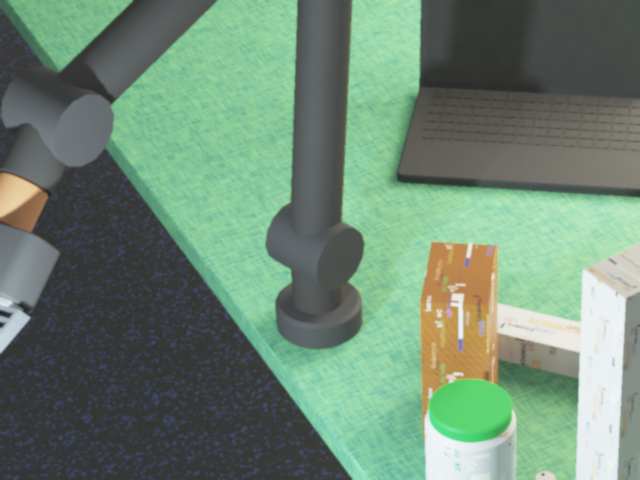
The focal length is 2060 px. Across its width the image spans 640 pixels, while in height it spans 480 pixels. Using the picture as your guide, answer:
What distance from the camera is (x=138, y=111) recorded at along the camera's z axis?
2.61m

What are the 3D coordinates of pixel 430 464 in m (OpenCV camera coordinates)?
(0.105, 0.214, 1.962)

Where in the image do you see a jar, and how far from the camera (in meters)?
(470,432), 1.911 meters

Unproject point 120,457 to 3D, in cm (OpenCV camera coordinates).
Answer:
(-29.9, 32.6, 309.5)

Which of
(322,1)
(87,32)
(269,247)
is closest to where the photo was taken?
(322,1)

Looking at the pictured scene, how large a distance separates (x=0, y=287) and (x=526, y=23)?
955 mm

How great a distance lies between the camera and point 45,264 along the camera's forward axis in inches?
72.52

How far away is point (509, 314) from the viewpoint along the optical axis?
2.18 meters

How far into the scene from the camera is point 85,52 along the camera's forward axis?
189.5cm

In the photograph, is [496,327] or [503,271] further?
[503,271]

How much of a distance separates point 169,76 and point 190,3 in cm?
77.5

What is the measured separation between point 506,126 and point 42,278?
84.1cm

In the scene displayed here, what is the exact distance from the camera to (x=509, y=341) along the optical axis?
7.058ft

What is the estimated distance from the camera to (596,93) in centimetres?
256.0

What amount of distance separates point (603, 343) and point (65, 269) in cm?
179.8

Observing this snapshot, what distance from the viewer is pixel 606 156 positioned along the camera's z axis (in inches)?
96.52

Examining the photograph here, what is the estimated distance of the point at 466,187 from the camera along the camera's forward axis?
7.986ft

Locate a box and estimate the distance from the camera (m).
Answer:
[458, 316], 1.973 m

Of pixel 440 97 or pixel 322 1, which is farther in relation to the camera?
pixel 440 97
